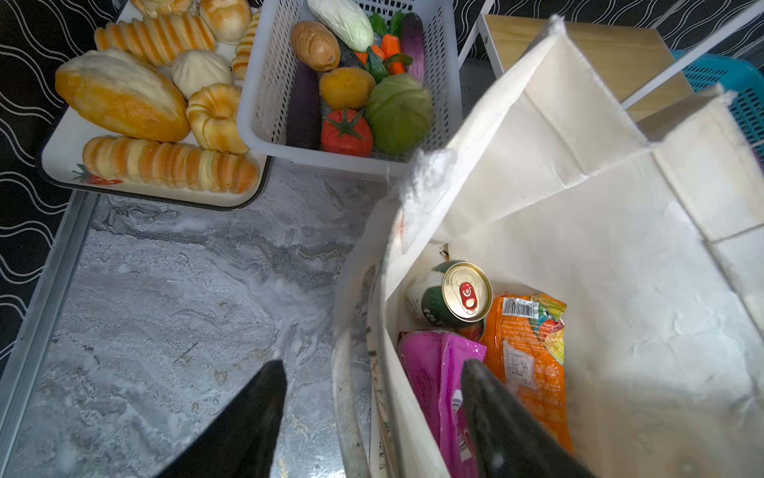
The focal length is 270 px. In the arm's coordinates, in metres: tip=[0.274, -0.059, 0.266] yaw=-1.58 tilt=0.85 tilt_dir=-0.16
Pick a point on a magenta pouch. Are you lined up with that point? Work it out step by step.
Magenta pouch: pixel (433, 352)
Going straight down, the gripper lands at: (337, 349)
Error right in the image ≈ 0.071 m
Error up in the image ≈ 0.002 m
Image right, in the arm's axes = (cos(yaw), sin(yaw)) = (cos(-1.58), sin(-1.58)) = (-0.009, -1.000)
Image up, in the arm's axes = (-sin(yaw), cos(yaw)) = (1.000, -0.009)
Move = error right · image right + error up · image up = 0.071 · (-0.009, -1.000) + 0.002 · (1.000, -0.009) = (0.001, -0.071) m
Target = tip + move = (0.274, -0.059) + (0.001, -0.071) = (0.275, -0.130) m
Length of the move = √(0.001² + (-0.071)²) = 0.071 m
Lined up (within 0.02 m)? 0.071 ≥ 0.02, so no
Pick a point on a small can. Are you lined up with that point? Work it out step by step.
Small can: pixel (449, 294)
Going straight down, the gripper lands at: (337, 349)
Error right in the image ≈ 0.103 m
Error up in the image ≈ 0.049 m
Image right, in the arm's axes = (cos(yaw), sin(yaw)) = (cos(-1.58), sin(-1.58)) = (-0.009, -1.000)
Image up, in the arm's axes = (-sin(yaw), cos(yaw)) = (1.000, -0.009)
Move = error right · image right + error up · image up = 0.103 · (-0.009, -1.000) + 0.049 · (1.000, -0.009) = (0.048, -0.103) m
Target = tip + move = (0.274, -0.059) + (0.048, -0.103) = (0.322, -0.162) m
Length of the move = √(0.048² + (-0.103)²) = 0.114 m
Lined up (within 0.02 m)? 0.114 ≥ 0.02, so no
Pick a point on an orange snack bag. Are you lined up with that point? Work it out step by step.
Orange snack bag: pixel (523, 334)
Going straight down, the gripper lands at: (337, 349)
Error right in the image ≈ 0.163 m
Error up in the image ≈ 0.013 m
Image right, in the arm's axes = (cos(yaw), sin(yaw)) = (cos(-1.58), sin(-1.58)) = (-0.009, -1.000)
Image up, in the arm's axes = (-sin(yaw), cos(yaw)) = (1.000, -0.009)
Move = error right · image right + error up · image up = 0.163 · (-0.009, -1.000) + 0.013 · (1.000, -0.009) = (0.012, -0.163) m
Target = tip + move = (0.274, -0.059) + (0.012, -0.163) = (0.286, -0.222) m
Length of the move = √(0.012² + (-0.163)²) = 0.163 m
Lined up (within 0.02 m)? 0.163 ≥ 0.02, so no
